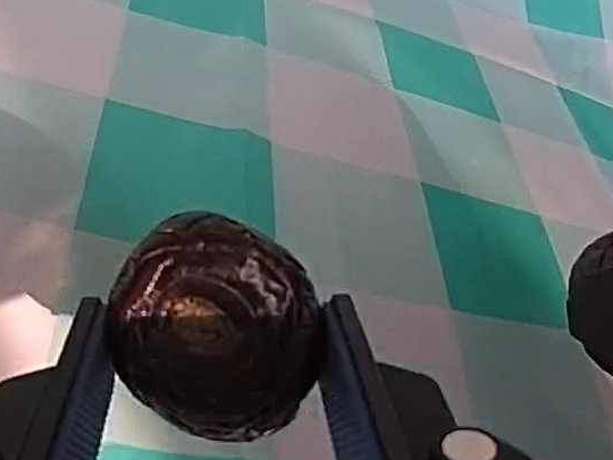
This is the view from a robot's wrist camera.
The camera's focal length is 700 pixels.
Prompt: Is the width of the dark round fruit at pixel x=212, y=314 above 7 centimeters? Write 1 for yes and 0 for no.
Response: 0

Prompt: Where along the depth axis is the dark round fruit at pixel x=212, y=314, counting from the camera, in cm? Digits only.
Response: 10.8

